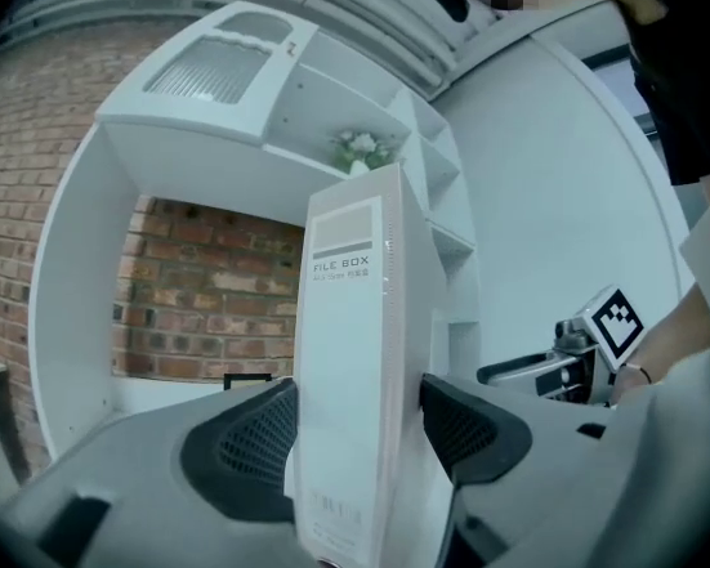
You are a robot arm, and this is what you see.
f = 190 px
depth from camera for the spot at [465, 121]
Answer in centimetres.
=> roughly 95.9 cm
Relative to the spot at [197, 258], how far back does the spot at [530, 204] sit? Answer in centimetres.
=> roughly 26.8 cm
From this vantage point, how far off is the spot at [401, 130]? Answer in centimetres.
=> roughly 51.1 cm
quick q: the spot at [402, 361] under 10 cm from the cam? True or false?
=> true
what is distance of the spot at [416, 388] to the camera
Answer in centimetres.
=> roughly 8.0 cm
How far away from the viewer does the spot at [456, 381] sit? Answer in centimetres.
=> roughly 7.9 cm
